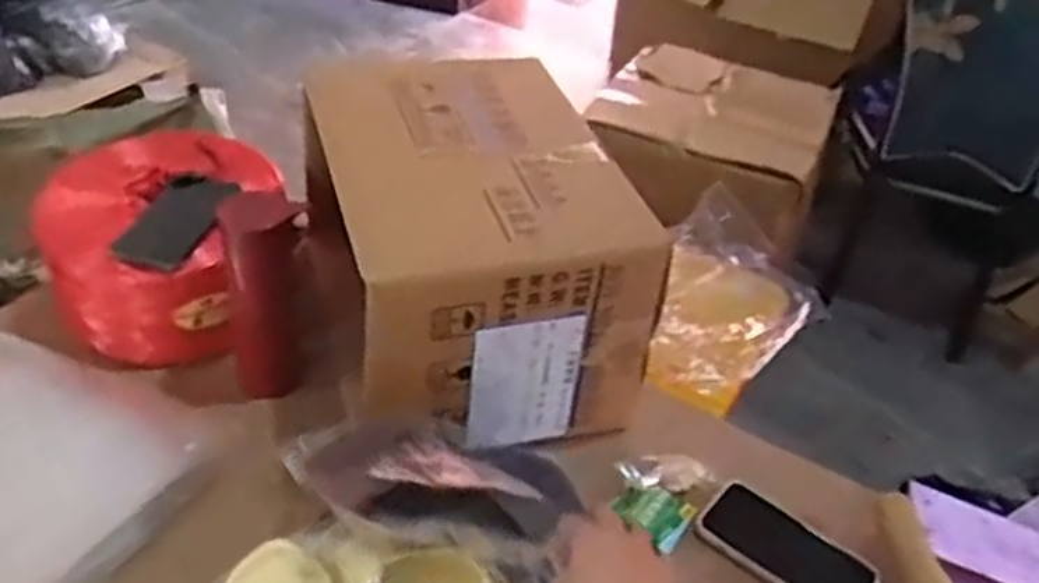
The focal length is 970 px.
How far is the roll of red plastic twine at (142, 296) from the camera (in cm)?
109.3
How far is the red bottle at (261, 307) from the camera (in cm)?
96.8
